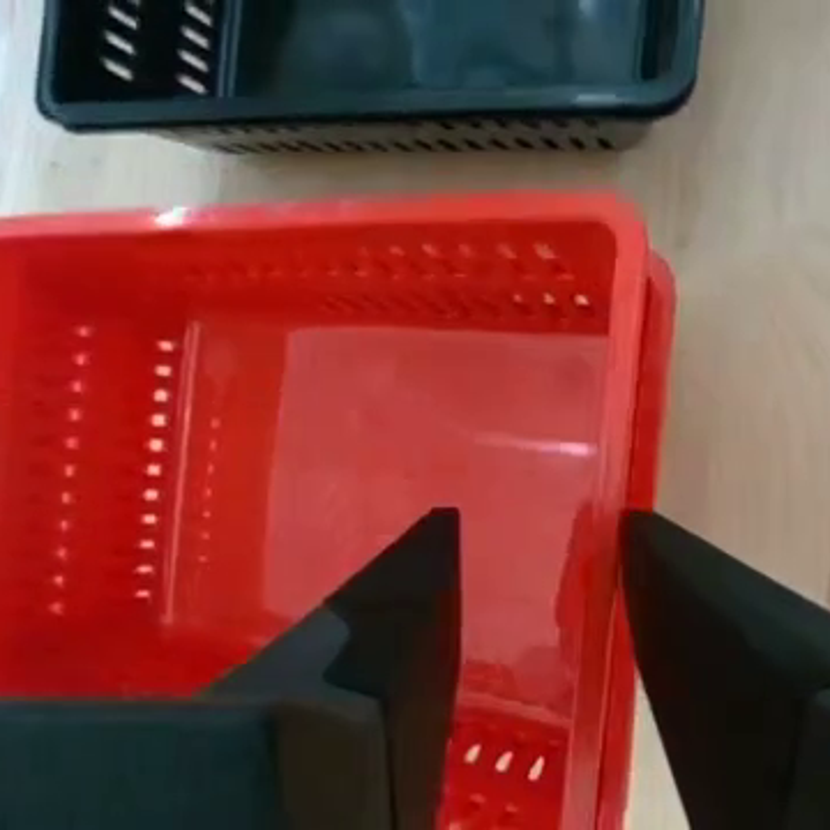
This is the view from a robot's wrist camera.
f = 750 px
[INFO] the black basket at column 240, row 77 left or right of hand: left
[INFO] the red basket at column 270, row 376 left or right of hand: left
[INFO] Tool tip up/down in camera frame to the black basket at column 240, row 77: up
[INFO] camera depth of the black basket at column 240, row 77: 23 centimetres
[INFO] end effector advance needed to reach the red basket at column 270, row 376: 11 centimetres
